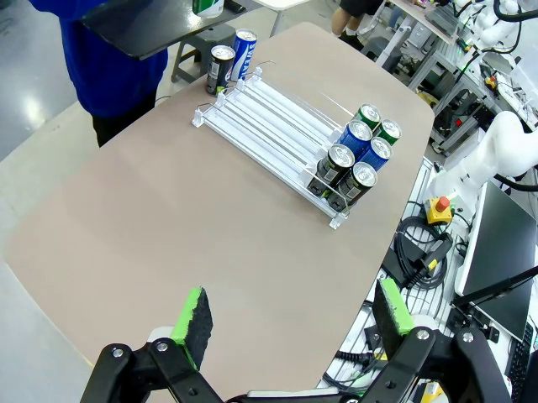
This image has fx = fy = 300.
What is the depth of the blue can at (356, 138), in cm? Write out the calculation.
True span ~ 5.2 cm
Edges: (344, 129), (366, 145)
Apparent span = sqrt((366 - 344)**2 + (145 - 129)**2) = 27 px
Depth = focal length * true span / apparent span = 300 * 5.2 / 27 = 57.8 cm
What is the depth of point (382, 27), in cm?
290.7
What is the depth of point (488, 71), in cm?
178.0
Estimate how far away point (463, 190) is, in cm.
84.8
